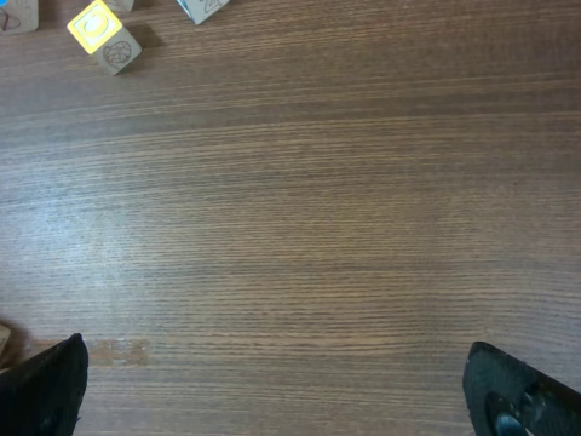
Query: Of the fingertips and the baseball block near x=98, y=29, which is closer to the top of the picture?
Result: The baseball block near x=98, y=29 is closer to the top edge than the fingertips.
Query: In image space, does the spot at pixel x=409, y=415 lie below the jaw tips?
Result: Yes.
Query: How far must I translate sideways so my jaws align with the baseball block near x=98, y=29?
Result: About 11.9 centimetres to the left.
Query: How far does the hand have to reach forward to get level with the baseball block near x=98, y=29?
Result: Approx. 21.4 centimetres.
